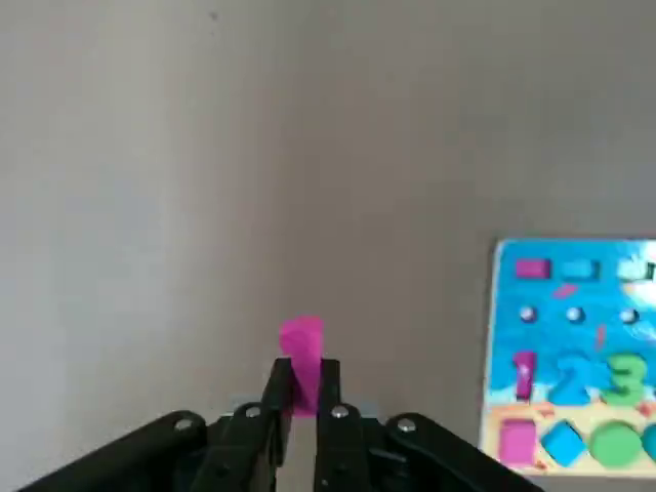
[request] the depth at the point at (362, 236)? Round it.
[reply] ~27 cm
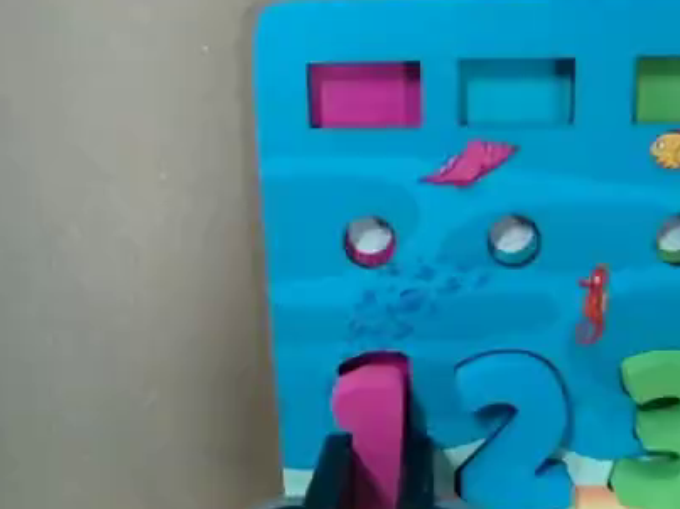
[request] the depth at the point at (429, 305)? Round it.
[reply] ~15 cm
